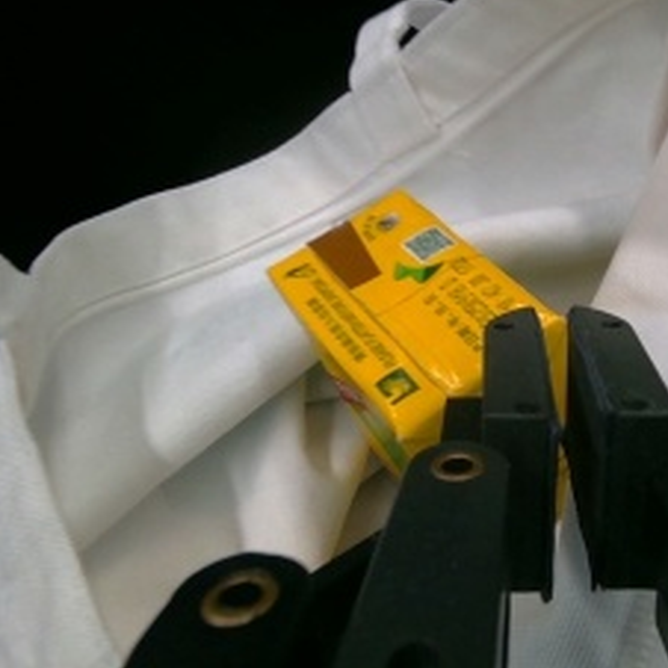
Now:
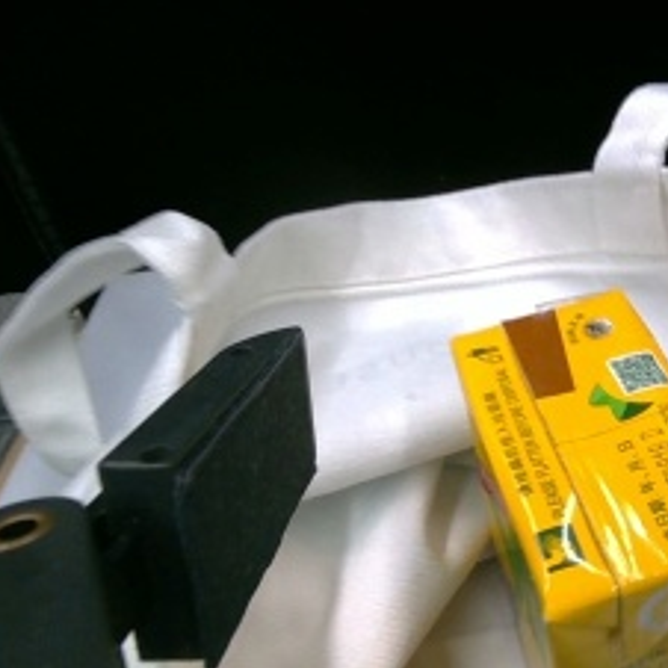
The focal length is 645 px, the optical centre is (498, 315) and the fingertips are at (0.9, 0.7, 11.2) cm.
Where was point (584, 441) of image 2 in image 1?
[397, 306]
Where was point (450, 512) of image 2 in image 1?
[327, 438]
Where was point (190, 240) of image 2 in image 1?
out of view
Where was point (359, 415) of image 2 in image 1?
[199, 374]
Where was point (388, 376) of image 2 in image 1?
[219, 333]
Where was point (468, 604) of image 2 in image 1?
[368, 514]
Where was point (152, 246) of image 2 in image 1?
out of view
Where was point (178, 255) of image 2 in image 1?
out of view
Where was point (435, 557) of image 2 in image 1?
[324, 475]
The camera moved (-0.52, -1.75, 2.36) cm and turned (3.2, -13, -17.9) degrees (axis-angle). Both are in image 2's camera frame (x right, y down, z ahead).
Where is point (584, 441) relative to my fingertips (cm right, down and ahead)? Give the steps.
In image 1: (397, 306)
Lens distortion: small
Corrected for the turn = (397, 306) rotated by (-3.2, 13, 17.9) degrees = (544, 334)
Disparity in y = 334 - 441 = -107 px
Pixels from centre = 334 - 315 = 19 px
Depth = (focal length · move down - pixels from centre · move ahead) / disparity = (645 · (-1.75) - 19 · 2.36) / (-107) = (-1128.75 - 44.84) / (-107) = -1173.59 / (-107) = 11.0 cm
Right of the camera = (x - centre x) · depth / focal length = (584 - 498) · 11.0 / 645 = 1.5 cm
Down from the camera = (y - centre y) · depth / focal length = (441 - 315) · 11.0 / 645 = 2.1 cm
From the fingertips = (right, down, depth) - fingertips = (1.5, 2.1, 11.0) - (0.9, 0.7, 11.2) = (0.6, 1.4, -0.2) cm
Is that point where the fingertips would close? maybe
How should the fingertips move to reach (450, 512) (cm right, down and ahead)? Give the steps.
In image 1: (327, 438)
Lens distortion: small
Corrected for the turn = (327, 438) rotated by (-3.2, 13, 17.9) degrees = (440, 435)
Disparity in y = 435 - 512 = -77 px
Pixels from centre = 435 - 315 = 120 px
Depth = (focal length · move down - pixels from centre · move ahead) / disparity = (645 · (-1.75) - 120 · 2.36) / (-77) = (-1128.75 - 283.2) / (-77) = -1411.95 / (-77) = 18.3 cm
Right of the camera = (x - centre x) · depth / focal length = (450 - 498) · 18.3 / 645 = -1.4 cm
Down from the camera = (y - centre y) · depth / focal length = (512 - 315) · 18.3 / 645 = 5.6 cm
From the fingertips = (right, down, depth) - fingertips = (-1.4, 5.6, 18.3) - (0.9, 0.7, 11.2) = (-2.3, 4.9, 7.1) cm
Is that point where the fingertips would close? no
